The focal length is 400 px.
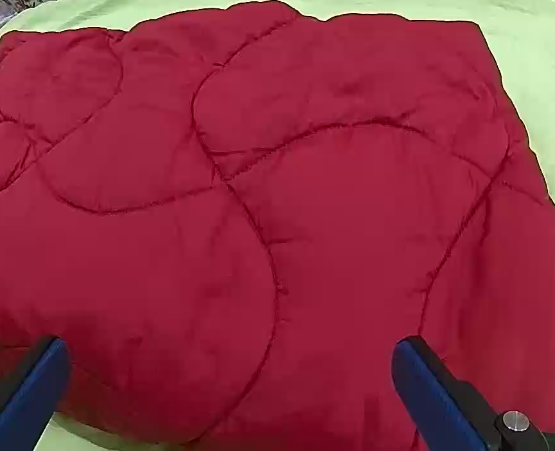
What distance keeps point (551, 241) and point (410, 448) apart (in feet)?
0.383

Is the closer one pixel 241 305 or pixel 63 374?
pixel 63 374

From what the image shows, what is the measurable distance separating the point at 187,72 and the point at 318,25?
0.095 meters

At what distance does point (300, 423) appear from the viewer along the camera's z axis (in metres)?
0.140

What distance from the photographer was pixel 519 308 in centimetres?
14.8

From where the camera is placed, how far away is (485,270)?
0.163 metres

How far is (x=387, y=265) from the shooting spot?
0.543ft

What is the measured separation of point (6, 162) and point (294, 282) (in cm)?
20.1

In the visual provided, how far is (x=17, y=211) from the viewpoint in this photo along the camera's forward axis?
0.613 feet

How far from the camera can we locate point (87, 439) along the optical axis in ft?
0.669

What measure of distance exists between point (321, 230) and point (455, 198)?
71 millimetres

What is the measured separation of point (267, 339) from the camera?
0.152 m

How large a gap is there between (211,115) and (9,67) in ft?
0.730

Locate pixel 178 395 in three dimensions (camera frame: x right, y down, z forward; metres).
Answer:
(-0.039, 0.069, 0.146)

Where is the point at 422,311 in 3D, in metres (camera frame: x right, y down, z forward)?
(0.062, 0.036, 0.158)

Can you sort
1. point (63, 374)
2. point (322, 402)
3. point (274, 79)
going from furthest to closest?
point (274, 79) → point (322, 402) → point (63, 374)

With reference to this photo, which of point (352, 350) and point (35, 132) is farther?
point (35, 132)

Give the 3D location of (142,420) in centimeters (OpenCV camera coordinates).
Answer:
(-5.7, 8.6, 15.2)

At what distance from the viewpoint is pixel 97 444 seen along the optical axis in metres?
0.203

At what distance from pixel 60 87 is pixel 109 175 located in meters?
0.123

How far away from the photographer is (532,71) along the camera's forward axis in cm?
33.7

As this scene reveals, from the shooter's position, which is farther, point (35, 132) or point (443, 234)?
point (35, 132)

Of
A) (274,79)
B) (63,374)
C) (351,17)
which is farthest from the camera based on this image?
(351,17)
